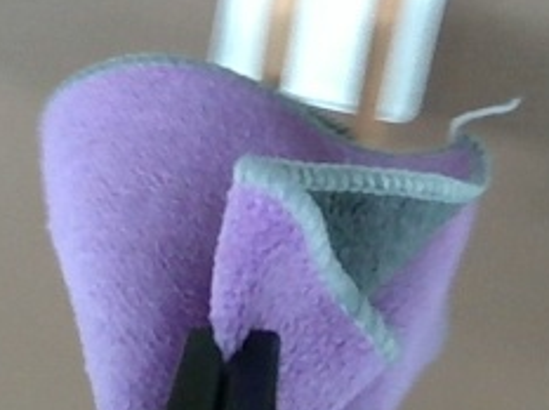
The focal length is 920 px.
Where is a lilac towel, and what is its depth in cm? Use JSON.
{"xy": [210, 201], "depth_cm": 23.5}
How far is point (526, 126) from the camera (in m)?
0.480
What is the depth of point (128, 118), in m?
0.251
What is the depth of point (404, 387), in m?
0.253
